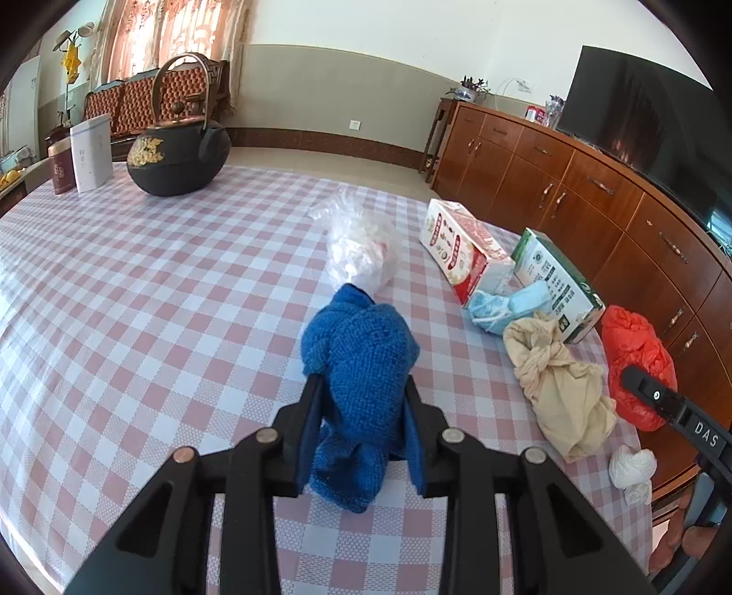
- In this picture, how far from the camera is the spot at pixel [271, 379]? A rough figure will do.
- about 14 cm
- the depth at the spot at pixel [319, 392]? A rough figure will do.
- about 10 cm
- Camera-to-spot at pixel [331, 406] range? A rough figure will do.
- about 10 cm
